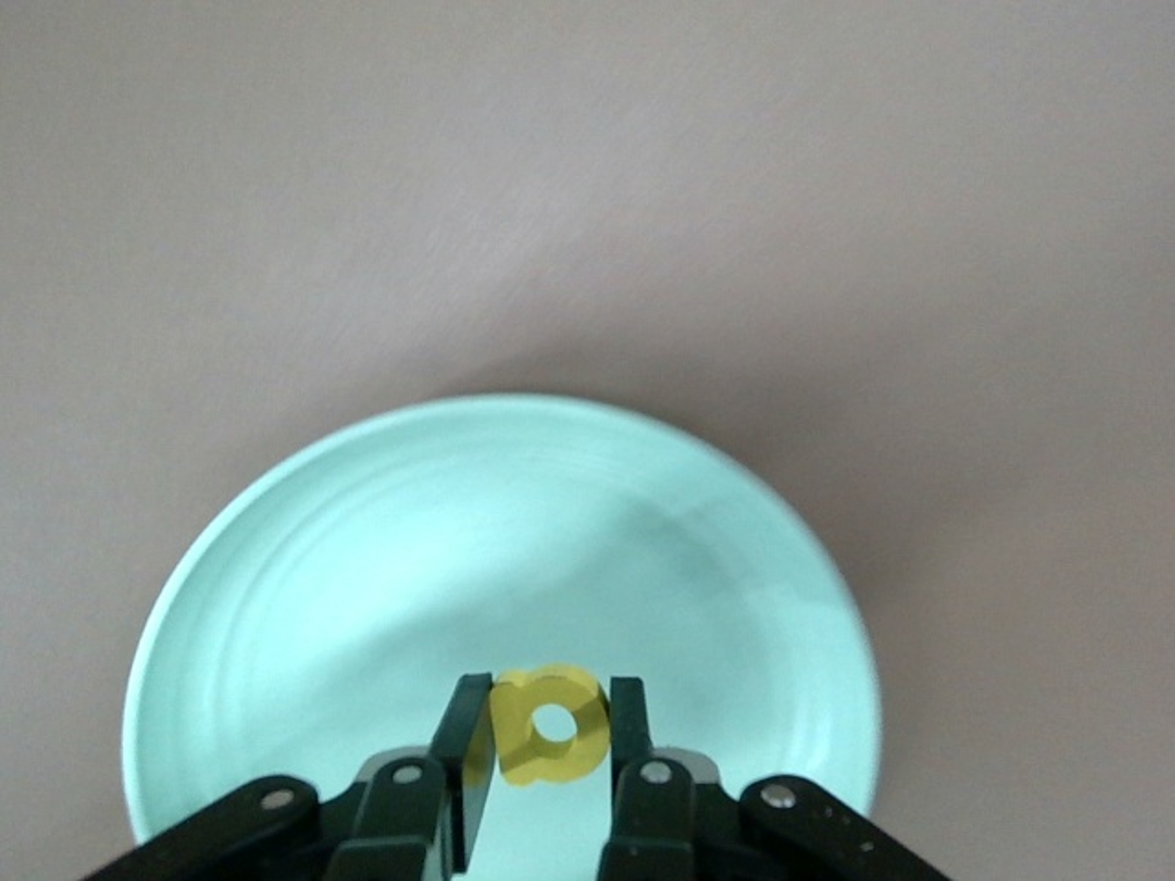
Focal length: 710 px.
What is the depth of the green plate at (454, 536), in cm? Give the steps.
Physical span ≈ 17.6 cm
Edges: (147, 624), (849, 595)
Apparent span = √((849 - 147)² + (624 - 595)²) = 703 px
Depth = focal length · physical span / apparent span = 710 · 17.6 / 703 = 17.8 cm
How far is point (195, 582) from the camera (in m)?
0.18
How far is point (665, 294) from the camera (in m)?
0.20
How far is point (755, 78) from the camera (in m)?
0.19
